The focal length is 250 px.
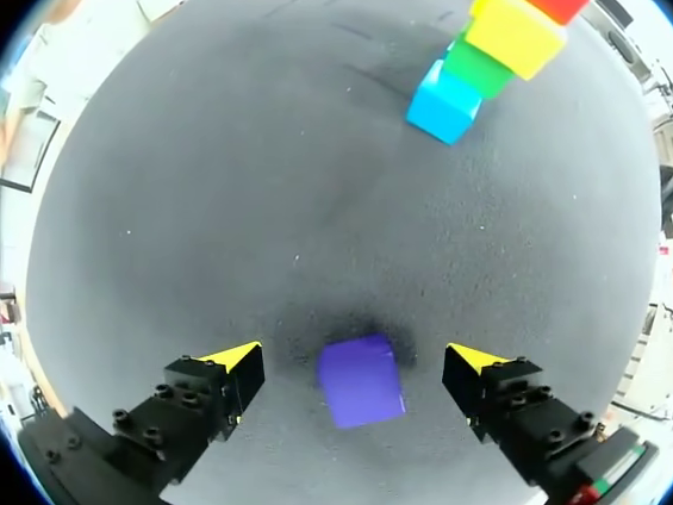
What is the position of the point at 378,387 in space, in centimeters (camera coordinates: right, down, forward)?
(1.6, 5.5, 9.0)

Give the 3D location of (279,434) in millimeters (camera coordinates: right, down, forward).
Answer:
(-35, 106, 116)

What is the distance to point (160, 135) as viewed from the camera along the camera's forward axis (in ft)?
0.42

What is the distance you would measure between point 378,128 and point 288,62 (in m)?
0.08

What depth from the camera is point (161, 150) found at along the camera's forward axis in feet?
0.42

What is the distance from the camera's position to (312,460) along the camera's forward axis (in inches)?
4.48

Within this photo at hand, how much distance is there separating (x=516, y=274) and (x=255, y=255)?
0.14 metres

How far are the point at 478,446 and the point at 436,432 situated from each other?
4.1 cm

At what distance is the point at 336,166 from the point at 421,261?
0.211 ft

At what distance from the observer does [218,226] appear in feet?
0.41

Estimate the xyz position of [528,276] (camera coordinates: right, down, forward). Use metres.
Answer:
(0.113, 0.014, 0.116)

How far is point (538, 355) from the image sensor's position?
0.11 meters

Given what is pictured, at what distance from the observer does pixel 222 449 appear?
0.12 meters

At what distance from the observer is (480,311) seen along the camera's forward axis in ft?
0.38

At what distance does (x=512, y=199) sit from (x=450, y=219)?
0.05 m

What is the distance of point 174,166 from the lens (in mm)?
127

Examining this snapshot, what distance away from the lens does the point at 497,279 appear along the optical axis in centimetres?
11.7

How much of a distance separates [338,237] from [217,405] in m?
0.09
